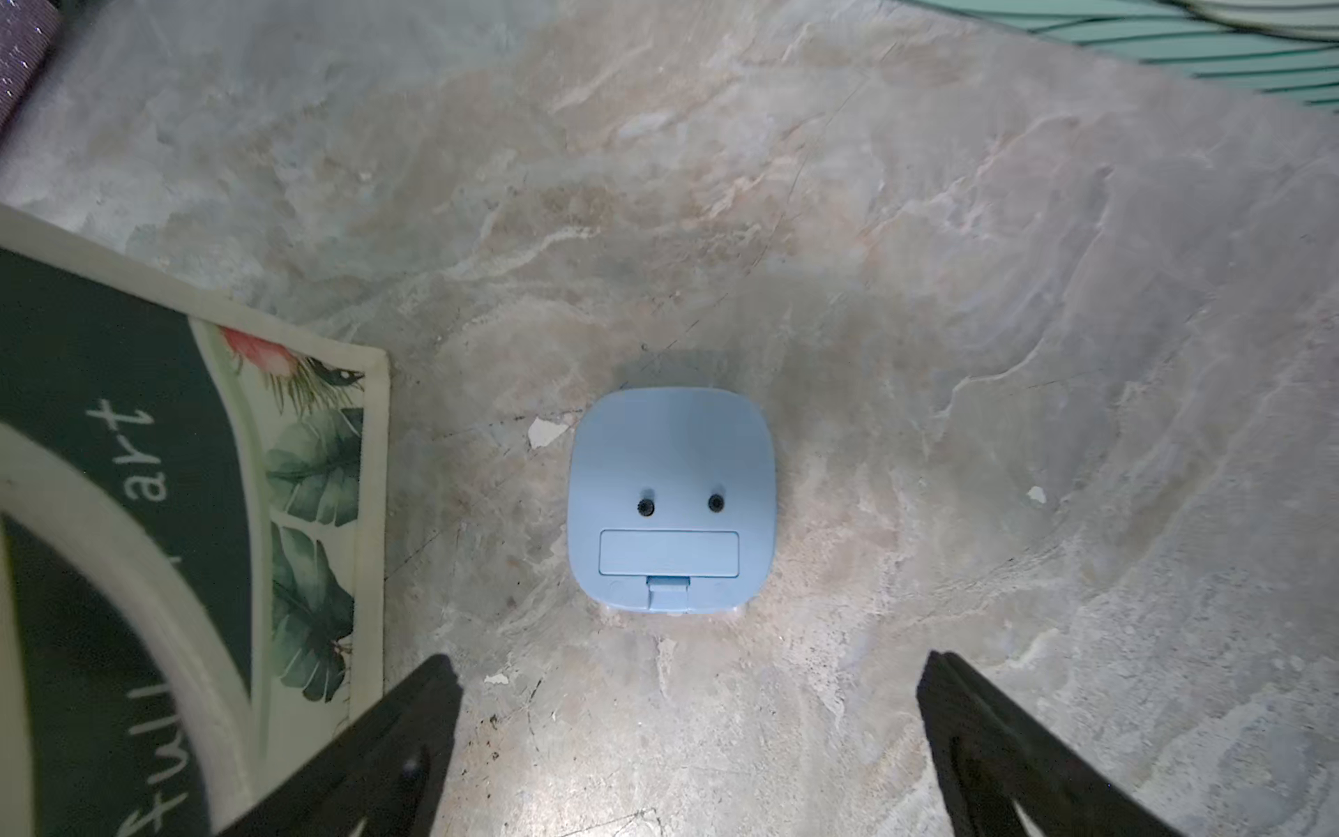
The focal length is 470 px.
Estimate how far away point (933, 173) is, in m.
0.272
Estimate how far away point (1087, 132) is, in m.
0.275
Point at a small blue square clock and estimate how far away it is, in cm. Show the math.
Pixel: (671, 486)
Opposite edges: (568, 500), (776, 500)
Span in pixels = 776 - 568 = 208 px
Actual span ≈ 9.0 cm
Depth = focal length * actual span / span in pixels = 470 * 9.0 / 208 = 20.3 cm
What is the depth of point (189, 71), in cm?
30.5
